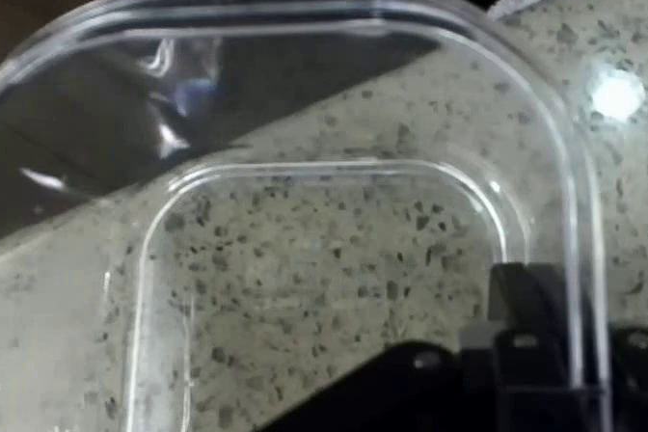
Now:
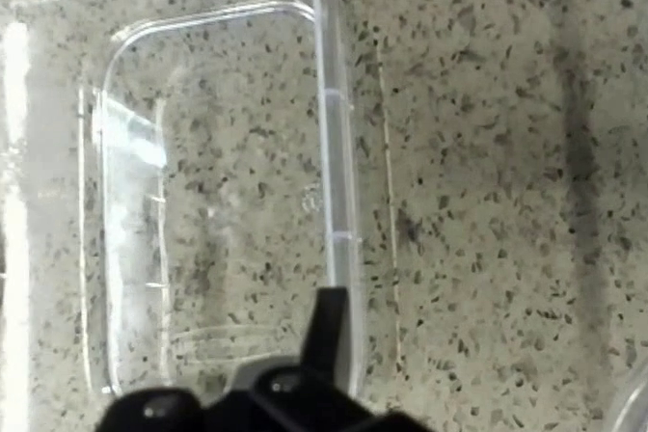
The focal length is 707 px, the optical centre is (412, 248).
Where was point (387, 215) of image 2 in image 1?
out of view
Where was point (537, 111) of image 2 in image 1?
out of view
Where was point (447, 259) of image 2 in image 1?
out of view
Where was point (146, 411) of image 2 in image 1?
on the gripper
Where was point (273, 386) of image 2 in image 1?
on the gripper
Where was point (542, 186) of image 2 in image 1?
out of view
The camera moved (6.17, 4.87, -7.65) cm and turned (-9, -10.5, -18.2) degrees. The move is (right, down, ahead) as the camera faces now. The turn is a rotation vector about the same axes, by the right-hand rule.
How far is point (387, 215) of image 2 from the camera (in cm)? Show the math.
Same point in image 1: out of view, so can't triangulate
Estimated depth ≈ 25.3 cm
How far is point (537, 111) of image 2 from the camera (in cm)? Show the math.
Same point in image 1: out of view, so can't triangulate
Estimated depth ≈ 24.7 cm
